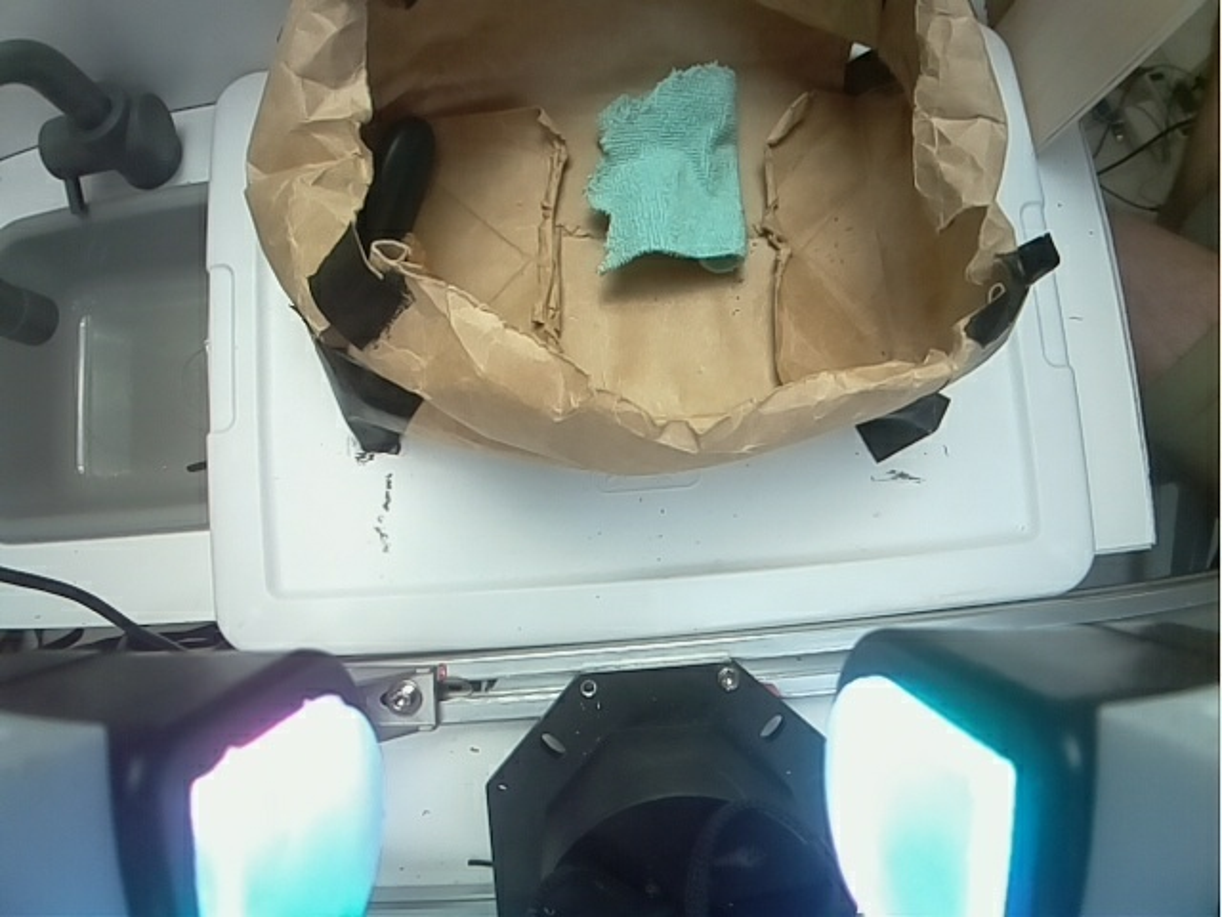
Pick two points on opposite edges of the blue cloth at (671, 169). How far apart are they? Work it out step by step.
True span ≈ 7.0 cm
Opposite edges: (593, 174), (738, 166)
Apparent span = √((738 − 593)² + (174 − 166)²) = 145 px
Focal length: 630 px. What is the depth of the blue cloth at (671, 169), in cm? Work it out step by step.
Depth = focal length × true span / apparent span = 630 × 7.0 / 145 = 30.4 cm
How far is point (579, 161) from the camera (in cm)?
30.3
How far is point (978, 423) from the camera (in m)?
0.292
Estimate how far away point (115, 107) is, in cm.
27.8
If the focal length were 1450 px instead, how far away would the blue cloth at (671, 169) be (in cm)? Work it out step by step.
Depth = focal length × true span / apparent span = 1450 × 7.0 / 145 = 70.0 cm
